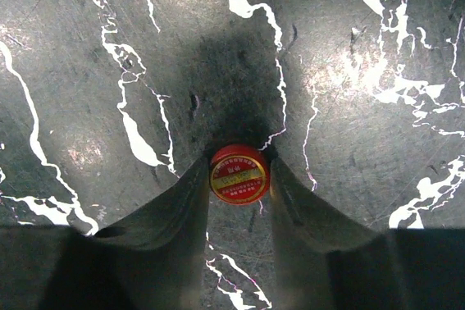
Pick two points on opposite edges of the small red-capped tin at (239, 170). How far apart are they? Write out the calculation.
True size ≈ 2.5 cm
Edges: (239, 143), (239, 205)
Apparent size = 205 - 143 = 62 px
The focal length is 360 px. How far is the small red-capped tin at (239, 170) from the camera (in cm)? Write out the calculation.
Distance = focal length · true size / apparent size = 360 · 2.5 / 62 = 14.5 cm
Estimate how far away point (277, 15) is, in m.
0.13
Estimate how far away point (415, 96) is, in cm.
13.9
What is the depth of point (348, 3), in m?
0.12
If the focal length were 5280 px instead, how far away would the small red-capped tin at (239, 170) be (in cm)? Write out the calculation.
Distance = focal length · true size / apparent size = 5280 · 2.5 / 62 = 212.9 cm
